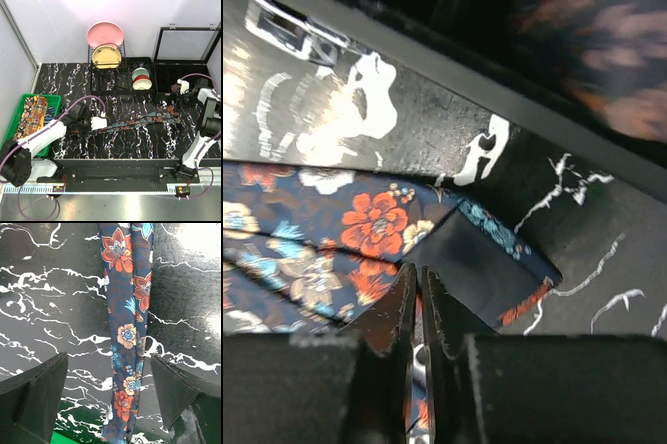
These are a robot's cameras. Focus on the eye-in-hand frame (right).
The distance from the camera to point (432, 59) is 7.1 cm.
Weighing point (604, 112) against point (622, 190) for camera distance, the nearer is point (604, 112).
Measured in 3D, the distance from point (604, 112) to point (577, 15) is 1.9 cm.
The distance between the lens and point (594, 254) is 15.1 cm.
